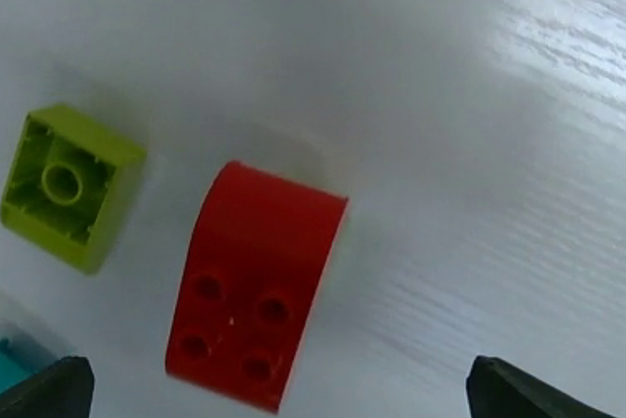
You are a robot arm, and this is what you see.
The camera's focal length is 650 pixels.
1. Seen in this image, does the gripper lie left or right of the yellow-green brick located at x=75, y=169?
Right.
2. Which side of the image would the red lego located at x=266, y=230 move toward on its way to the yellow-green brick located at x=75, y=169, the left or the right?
Left.
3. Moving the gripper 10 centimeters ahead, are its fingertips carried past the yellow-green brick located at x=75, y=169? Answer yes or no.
Yes.
